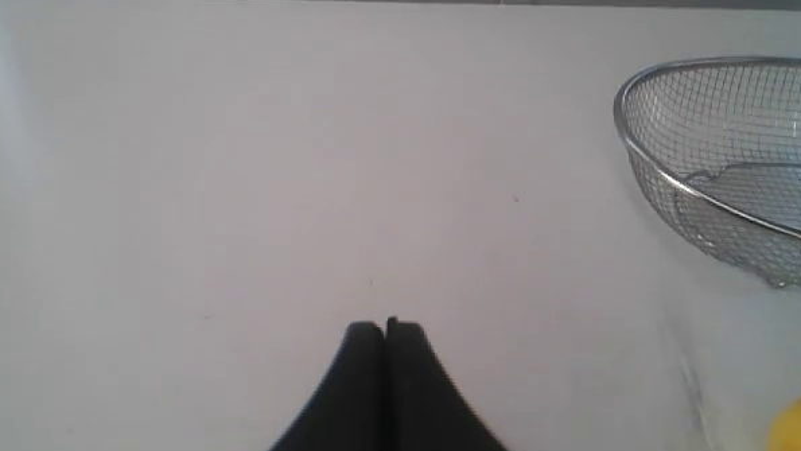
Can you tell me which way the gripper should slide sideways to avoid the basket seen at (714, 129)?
left
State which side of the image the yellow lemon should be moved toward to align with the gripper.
left
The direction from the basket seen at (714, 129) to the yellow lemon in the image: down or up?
down
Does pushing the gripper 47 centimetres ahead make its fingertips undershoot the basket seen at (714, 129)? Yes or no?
no
